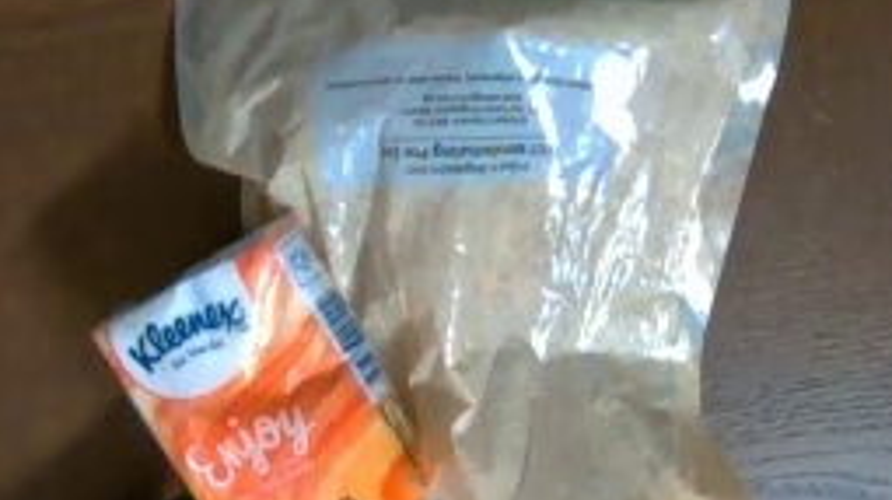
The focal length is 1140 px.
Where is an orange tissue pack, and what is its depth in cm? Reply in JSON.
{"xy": [243, 358], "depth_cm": 26.1}
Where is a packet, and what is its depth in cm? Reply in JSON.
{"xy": [484, 96], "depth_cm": 26.0}
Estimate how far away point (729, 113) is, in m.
0.280
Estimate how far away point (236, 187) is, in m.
0.295
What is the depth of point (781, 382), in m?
0.321
